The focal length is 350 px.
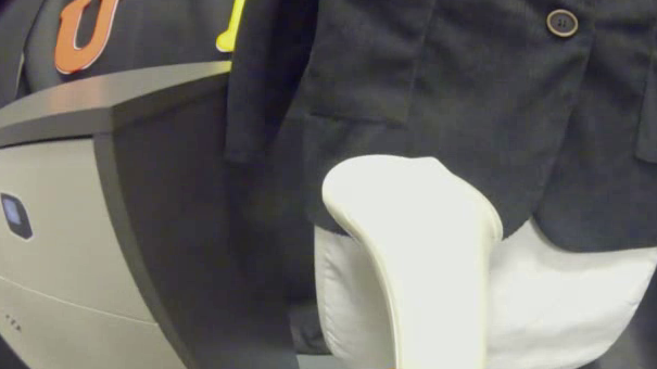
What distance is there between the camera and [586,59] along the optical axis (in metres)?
0.17

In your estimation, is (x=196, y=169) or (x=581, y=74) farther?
(x=196, y=169)

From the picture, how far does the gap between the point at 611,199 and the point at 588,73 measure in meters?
0.11

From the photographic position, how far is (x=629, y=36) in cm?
16.3

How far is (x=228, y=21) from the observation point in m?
0.66

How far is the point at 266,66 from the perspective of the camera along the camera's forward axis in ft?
0.86

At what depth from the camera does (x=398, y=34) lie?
0.662 ft

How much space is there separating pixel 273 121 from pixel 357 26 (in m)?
0.12

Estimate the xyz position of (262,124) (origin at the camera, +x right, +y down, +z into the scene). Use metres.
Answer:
(-0.057, -0.056, 0.281)

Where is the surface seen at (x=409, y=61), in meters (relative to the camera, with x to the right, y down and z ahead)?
(0.045, -0.091, 0.206)

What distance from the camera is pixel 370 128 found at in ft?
0.74

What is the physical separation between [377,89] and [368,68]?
0.056 ft

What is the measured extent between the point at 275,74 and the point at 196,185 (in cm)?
11.4

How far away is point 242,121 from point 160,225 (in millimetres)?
111

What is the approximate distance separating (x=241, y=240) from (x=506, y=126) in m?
0.24

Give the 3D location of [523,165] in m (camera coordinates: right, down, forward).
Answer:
(0.127, -0.018, 0.206)

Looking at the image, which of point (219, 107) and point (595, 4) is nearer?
point (595, 4)

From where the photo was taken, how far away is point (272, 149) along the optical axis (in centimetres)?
32.9

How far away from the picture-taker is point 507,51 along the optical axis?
185 mm

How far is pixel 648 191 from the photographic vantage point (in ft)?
0.63
